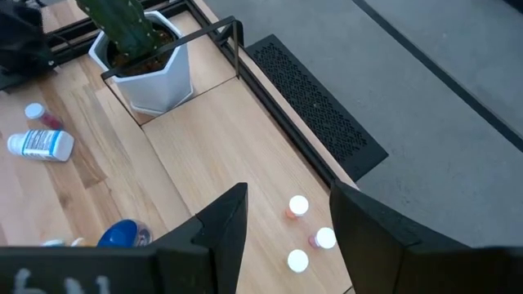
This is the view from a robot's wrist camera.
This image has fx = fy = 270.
1. Sideways move to line up with the round white cap at (x=297, y=260), please. Measure in centimetres. Roughly is fine.
Roughly 3 centimetres right for the round white cap at (x=297, y=260).
2. wrist cam says up or down from the tool axis for the round white cap at (x=297, y=260)?
Looks like down.
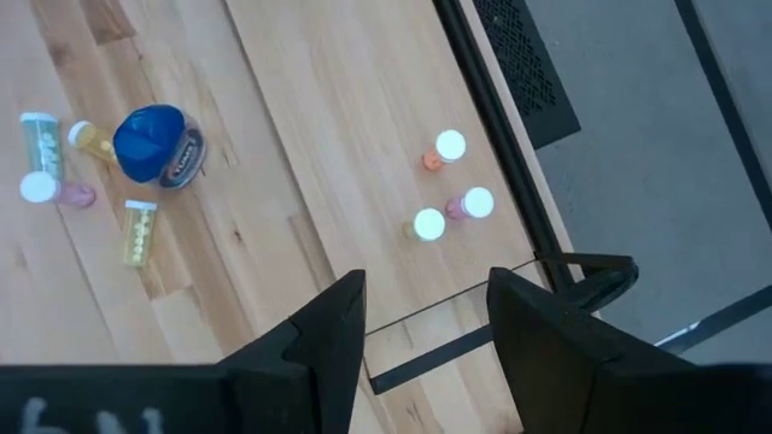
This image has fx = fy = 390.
3. Sideways move to line up with the small yellow bottle at (x=140, y=210), please. Measure in centimetres. Roughly is fine.
Roughly 25 centimetres left for the small yellow bottle at (x=140, y=210).
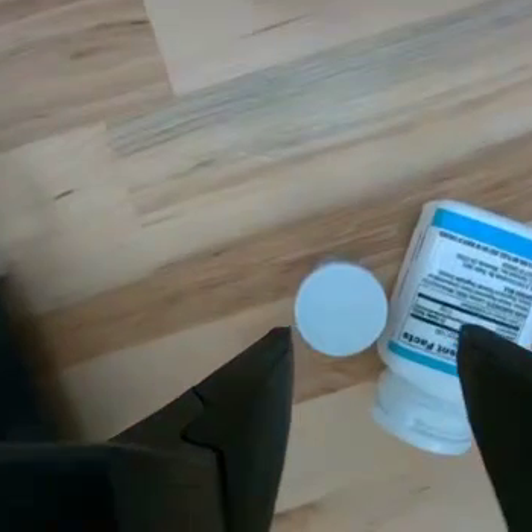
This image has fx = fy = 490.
4. Sideways move to line up with the small white-capped bottle at (x=482, y=265), please. Measure in centimetres. Roughly is fine.
Roughly 4 centimetres right for the small white-capped bottle at (x=482, y=265).
